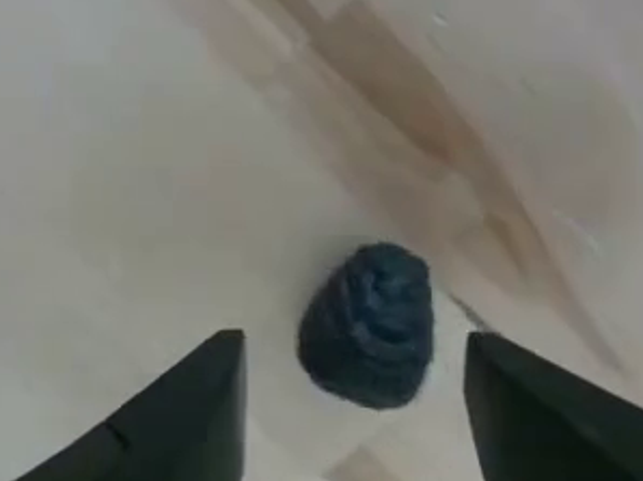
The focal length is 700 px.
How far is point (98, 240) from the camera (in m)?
0.131
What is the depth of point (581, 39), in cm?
11.7
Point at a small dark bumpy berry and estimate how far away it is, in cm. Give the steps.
Position in the image: (365, 348)
Endpoints: (340, 394), (411, 254)
Span in pixels = √((411 - 340)² + (394 - 254)²) = 157 px
Real span ≈ 2.8 cm
Distance from the camera = focal length · real span / span in pixels = 700 · 2.8 / 157 = 12.5 cm
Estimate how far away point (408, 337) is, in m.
0.121
